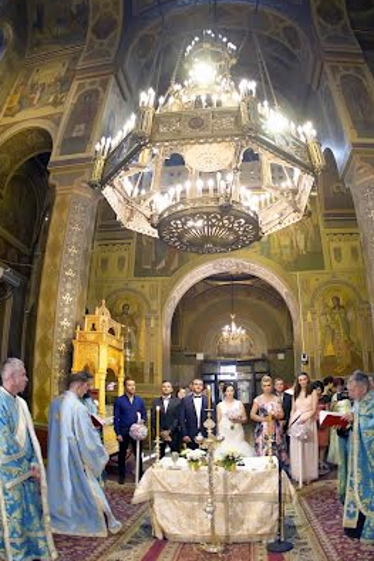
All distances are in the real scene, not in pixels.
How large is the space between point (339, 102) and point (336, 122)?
552mm

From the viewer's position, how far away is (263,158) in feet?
27.0

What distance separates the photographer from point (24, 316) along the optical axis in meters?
17.2

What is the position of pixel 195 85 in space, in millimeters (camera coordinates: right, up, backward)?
(143, 3237, -8382)

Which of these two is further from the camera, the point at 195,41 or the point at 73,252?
the point at 73,252

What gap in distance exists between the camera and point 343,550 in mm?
4783

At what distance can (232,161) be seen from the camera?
8031 mm

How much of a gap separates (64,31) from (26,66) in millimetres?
1457

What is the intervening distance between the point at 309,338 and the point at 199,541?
12446mm

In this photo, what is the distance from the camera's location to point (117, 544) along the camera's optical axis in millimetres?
5333

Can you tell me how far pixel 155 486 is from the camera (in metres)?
5.54

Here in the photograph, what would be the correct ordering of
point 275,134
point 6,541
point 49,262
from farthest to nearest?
point 49,262 > point 275,134 > point 6,541

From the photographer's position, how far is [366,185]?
38.4 ft

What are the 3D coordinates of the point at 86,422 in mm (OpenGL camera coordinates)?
(-1051, -1481, -5603)

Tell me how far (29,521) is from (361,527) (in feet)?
10.3

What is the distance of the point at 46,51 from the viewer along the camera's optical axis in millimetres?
14529

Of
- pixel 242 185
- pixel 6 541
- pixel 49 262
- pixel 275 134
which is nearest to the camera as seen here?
pixel 6 541

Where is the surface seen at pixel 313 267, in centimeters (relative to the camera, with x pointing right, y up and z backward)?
(440, 46, -1767)

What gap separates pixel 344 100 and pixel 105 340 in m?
8.21

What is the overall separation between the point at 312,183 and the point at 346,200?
9.93 m

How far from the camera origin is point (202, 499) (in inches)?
214

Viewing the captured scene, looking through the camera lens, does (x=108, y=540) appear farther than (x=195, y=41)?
No

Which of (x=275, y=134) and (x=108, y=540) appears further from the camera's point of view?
(x=275, y=134)
